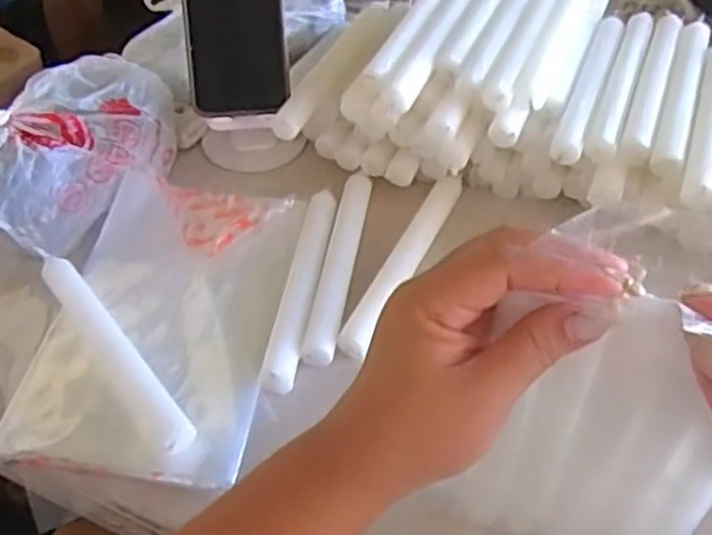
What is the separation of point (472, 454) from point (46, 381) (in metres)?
0.333

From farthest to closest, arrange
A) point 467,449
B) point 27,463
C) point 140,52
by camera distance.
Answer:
point 140,52 → point 27,463 → point 467,449

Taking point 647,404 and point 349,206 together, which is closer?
point 647,404

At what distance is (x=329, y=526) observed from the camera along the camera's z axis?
0.952ft

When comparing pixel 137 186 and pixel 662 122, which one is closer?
pixel 662 122

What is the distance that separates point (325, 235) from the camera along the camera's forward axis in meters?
0.581

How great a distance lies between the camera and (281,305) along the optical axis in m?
0.532

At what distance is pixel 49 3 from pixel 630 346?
7.461ft

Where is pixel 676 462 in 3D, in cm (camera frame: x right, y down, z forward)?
(14.0, 8.6, 32.4)

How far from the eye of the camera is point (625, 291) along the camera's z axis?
26.3cm

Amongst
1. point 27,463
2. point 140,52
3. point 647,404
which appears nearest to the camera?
point 647,404

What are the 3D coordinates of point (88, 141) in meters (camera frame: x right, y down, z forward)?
(-0.219, -0.103, 0.606)

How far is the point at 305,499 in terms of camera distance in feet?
0.955

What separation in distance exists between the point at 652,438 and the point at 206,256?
1.160 feet

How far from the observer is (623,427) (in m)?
0.323

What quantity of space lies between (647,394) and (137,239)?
0.405 m

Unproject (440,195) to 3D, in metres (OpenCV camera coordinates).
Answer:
(0.071, -0.060, 0.620)

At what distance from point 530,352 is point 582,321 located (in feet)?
0.070

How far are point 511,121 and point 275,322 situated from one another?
0.230m

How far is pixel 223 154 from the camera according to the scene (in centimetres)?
69.7

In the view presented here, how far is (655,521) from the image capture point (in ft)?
1.167

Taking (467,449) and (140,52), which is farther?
(140,52)

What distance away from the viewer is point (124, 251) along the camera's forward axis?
56.8 centimetres
